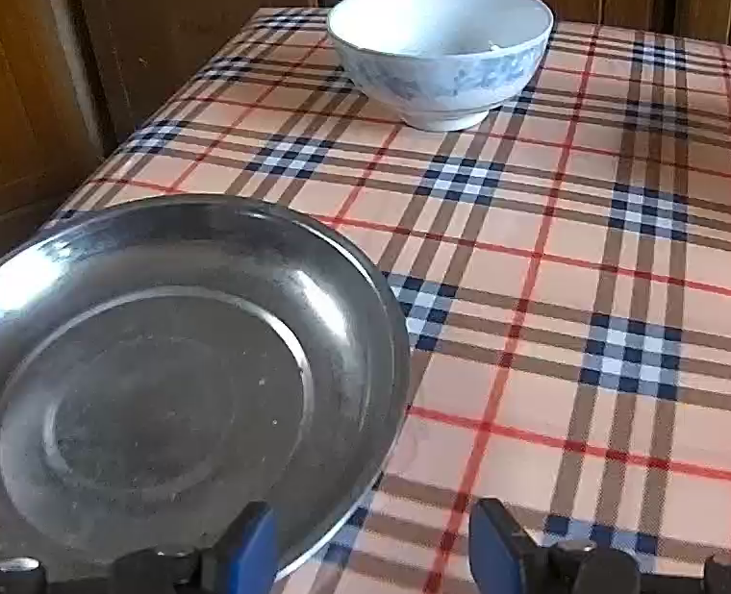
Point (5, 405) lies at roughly 0.282 m from the camera.
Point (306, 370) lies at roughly 0.290 m from the camera.
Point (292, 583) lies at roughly 0.226 m from the camera.
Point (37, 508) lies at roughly 0.247 m from the camera.
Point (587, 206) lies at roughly 0.354 m from the camera.
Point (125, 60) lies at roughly 0.942 m from the camera.
